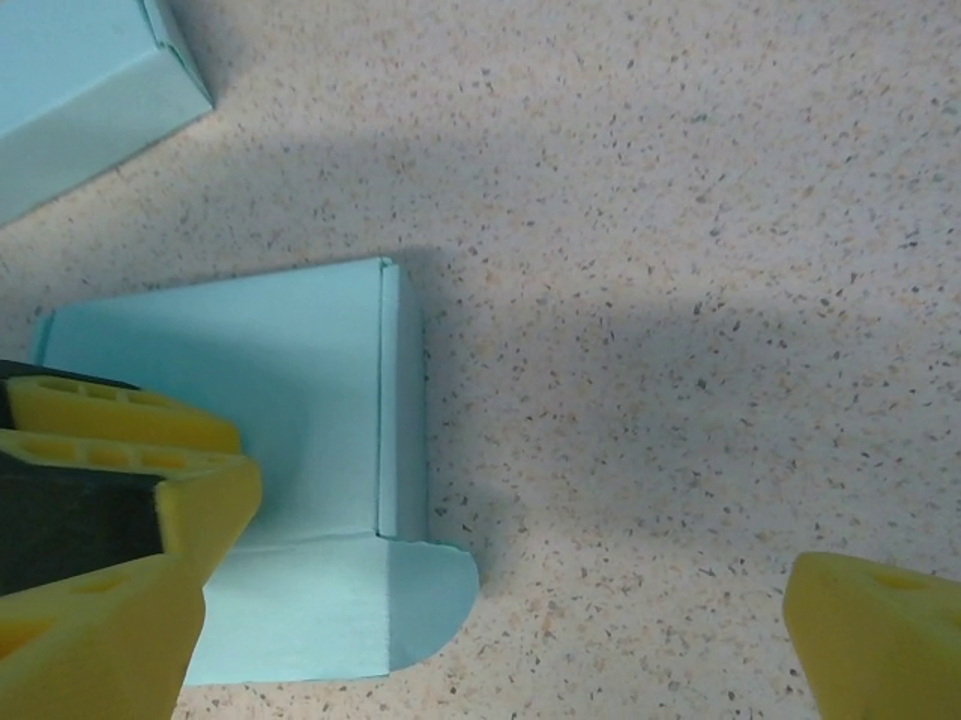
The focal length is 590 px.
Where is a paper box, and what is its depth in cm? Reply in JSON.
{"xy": [301, 450], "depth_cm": 19.7}
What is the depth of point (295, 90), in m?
0.32
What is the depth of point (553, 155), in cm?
27.4
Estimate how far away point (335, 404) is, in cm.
20.1
